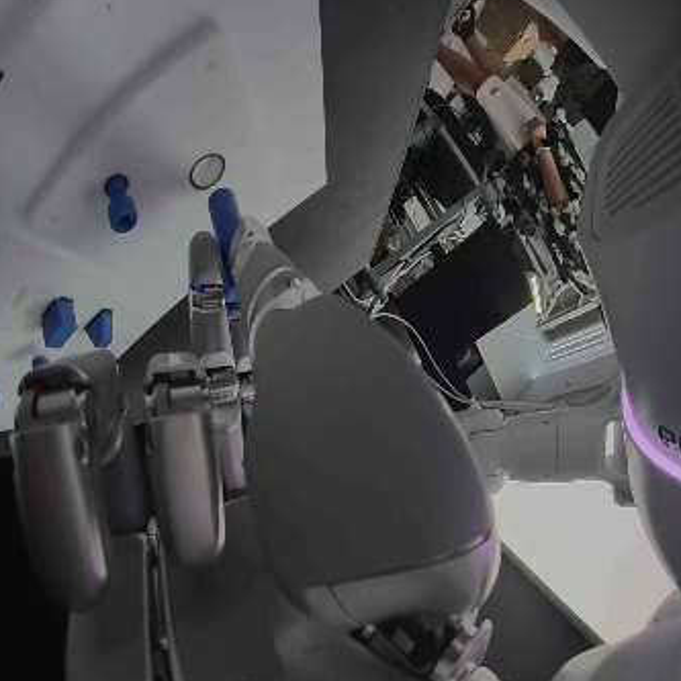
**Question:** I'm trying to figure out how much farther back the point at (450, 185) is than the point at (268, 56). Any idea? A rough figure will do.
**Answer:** by 1184 millimeters

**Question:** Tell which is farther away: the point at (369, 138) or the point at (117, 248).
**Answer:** The point at (369, 138) is more distant.

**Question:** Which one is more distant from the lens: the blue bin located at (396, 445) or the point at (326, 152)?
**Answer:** I don't see any blue bin in this image.

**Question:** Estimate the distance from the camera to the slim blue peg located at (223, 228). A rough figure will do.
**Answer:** It's 127 millimeters away.

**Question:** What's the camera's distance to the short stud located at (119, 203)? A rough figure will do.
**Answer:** Depth: 89 millimeters.

